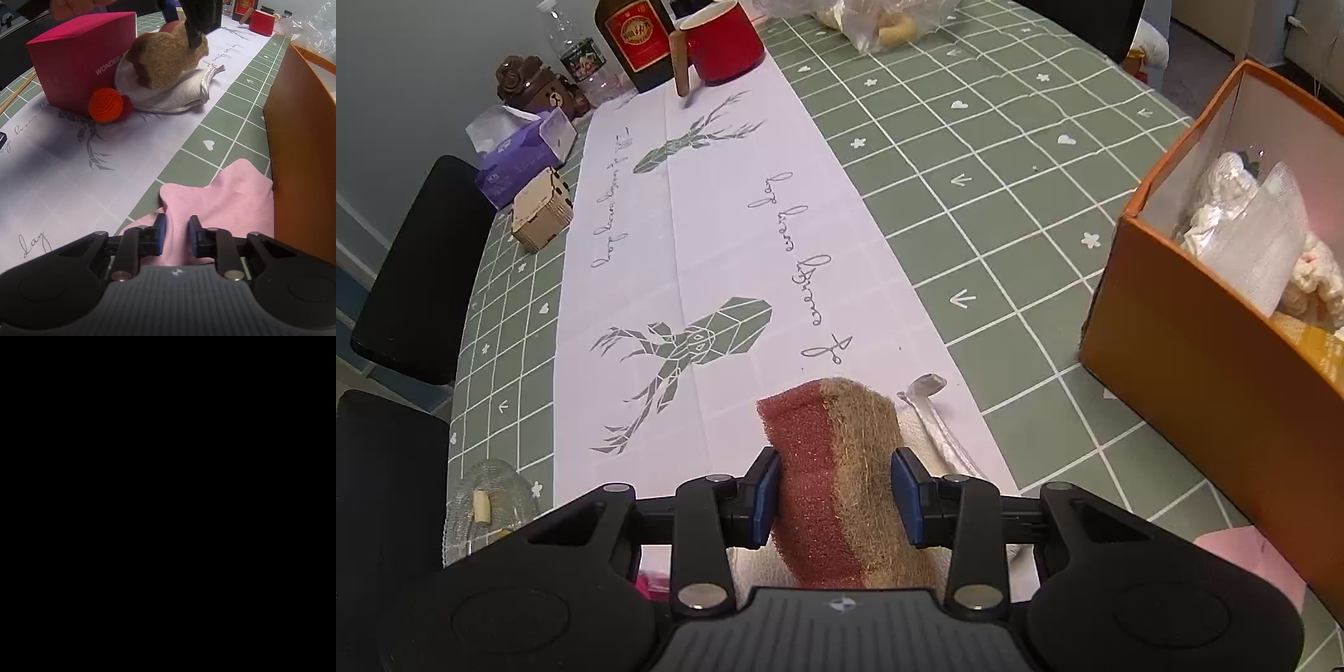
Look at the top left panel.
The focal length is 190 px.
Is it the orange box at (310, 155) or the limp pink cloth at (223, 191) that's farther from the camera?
the limp pink cloth
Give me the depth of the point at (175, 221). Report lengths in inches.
approx. 6.2 in
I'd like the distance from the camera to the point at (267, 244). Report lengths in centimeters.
approx. 7.9 cm
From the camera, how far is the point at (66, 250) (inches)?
approx. 2.7 in
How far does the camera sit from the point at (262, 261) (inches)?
approx. 2.4 in
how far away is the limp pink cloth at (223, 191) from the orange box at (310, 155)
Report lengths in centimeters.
approx. 8.9 cm
